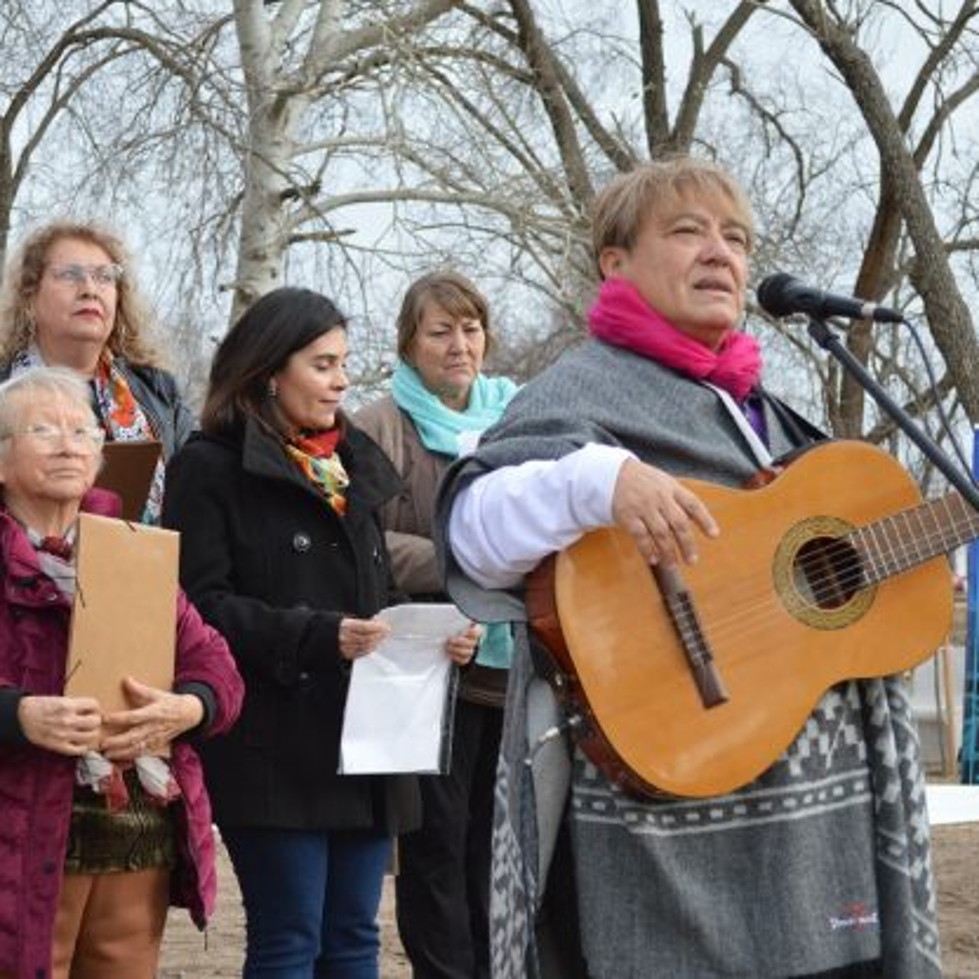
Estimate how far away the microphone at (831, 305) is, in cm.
345.1
